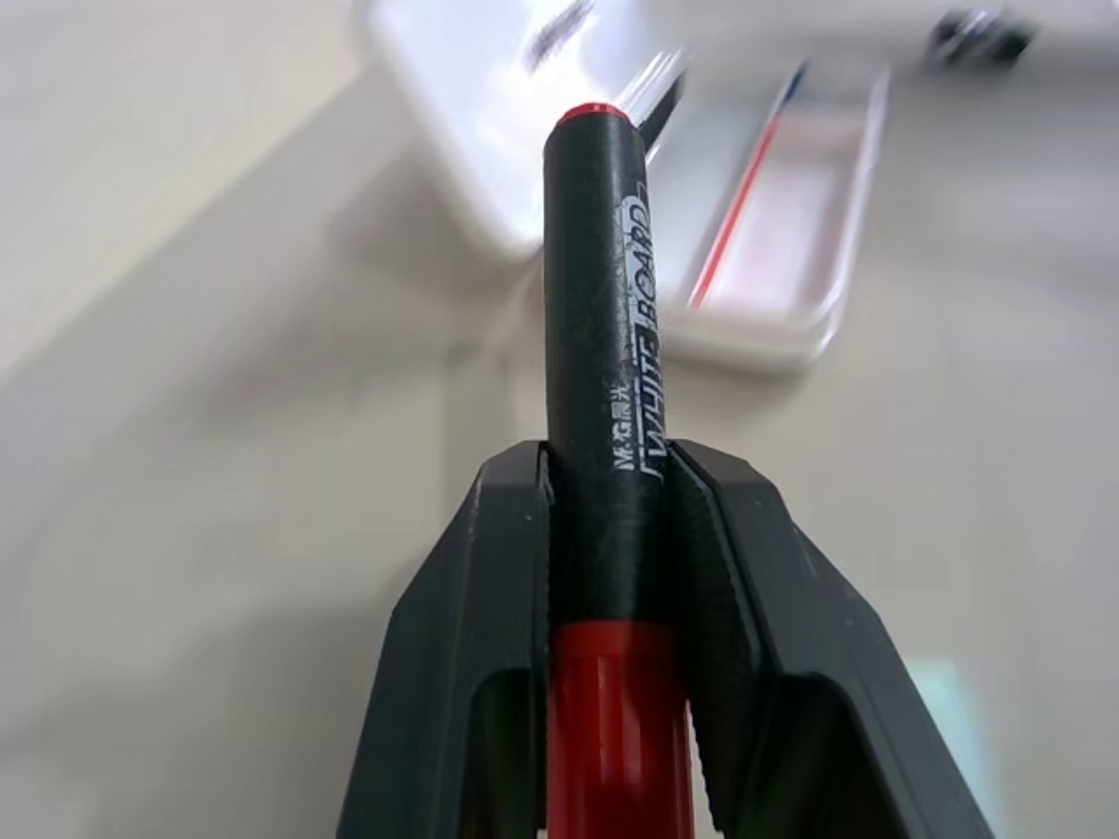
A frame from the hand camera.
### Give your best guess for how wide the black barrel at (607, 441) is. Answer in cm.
Roughly 1.6 cm.

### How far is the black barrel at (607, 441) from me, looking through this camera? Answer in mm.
Close to 91 mm.

